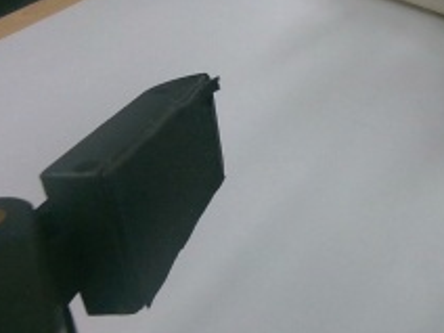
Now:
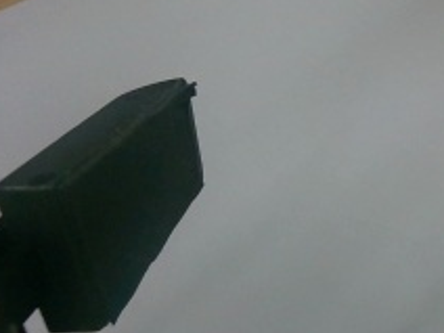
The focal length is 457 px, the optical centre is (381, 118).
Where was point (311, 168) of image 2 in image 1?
[179, 275]
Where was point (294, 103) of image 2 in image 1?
hidden
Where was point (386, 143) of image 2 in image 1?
[267, 234]
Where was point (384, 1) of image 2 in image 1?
[278, 65]
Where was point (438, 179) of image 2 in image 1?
[322, 272]
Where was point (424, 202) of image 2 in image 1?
[303, 303]
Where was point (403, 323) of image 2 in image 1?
out of view
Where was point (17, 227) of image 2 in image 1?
on the gripper
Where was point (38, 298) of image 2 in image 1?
on the gripper
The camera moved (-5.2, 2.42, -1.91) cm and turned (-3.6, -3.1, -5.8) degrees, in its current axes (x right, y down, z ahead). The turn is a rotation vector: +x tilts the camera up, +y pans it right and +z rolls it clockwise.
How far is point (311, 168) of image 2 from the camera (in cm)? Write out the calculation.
In image 1: (179, 275)
Lens distortion: small
With the camera's turn undone = (179, 275) rotated by (3.6, 3.1, 5.8) degrees = (198, 221)
Disparity in x = 198 - 311 = -113 px
Pixels from centre = 198 - 381 = -183 px
Depth = (focal length * move right - pixels from centre * move ahead) / disparity = (457 * (-5.2) - (-183) * (-1.91)) / (-113) = (-2376.4 - 349.53) / (-113) = -2725.93 / (-113) = 24.1 cm
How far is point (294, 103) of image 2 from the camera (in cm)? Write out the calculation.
In image 1: hidden, so can't triangulate
Estimated depth ≈ 26.9 cm
